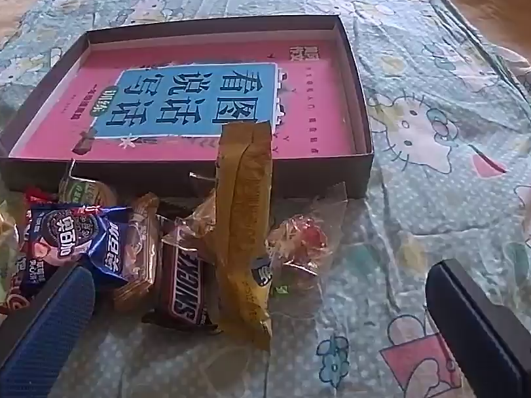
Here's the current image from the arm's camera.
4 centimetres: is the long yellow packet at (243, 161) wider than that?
no
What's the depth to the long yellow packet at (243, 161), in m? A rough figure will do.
I'd estimate 0.19 metres.
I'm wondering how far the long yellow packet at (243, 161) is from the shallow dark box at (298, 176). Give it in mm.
It's about 83 millimetres.
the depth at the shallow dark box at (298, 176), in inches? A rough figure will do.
11 inches.
